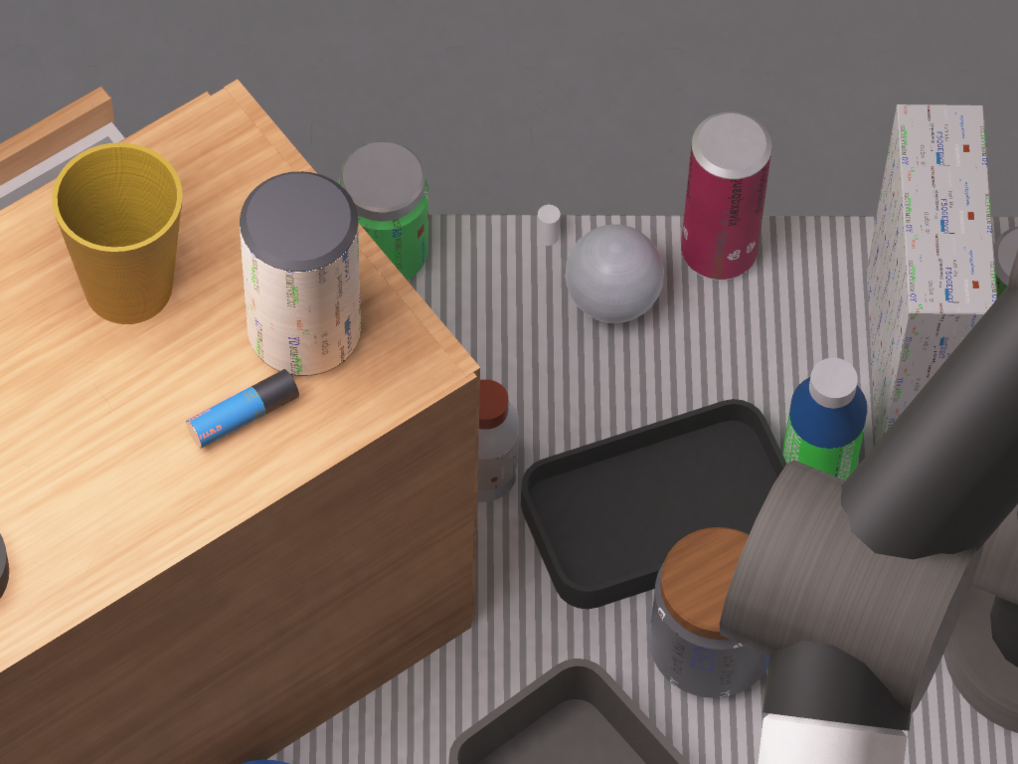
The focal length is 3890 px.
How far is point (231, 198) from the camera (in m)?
2.315
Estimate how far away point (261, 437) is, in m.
2.233
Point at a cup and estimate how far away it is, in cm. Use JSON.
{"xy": [120, 228], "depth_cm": 227.4}
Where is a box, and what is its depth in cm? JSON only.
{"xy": [928, 251], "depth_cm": 244.6}
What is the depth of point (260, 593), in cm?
229.1
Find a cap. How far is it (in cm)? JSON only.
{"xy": [548, 225], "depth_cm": 266.0}
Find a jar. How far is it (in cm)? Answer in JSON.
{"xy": [697, 617], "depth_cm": 243.2}
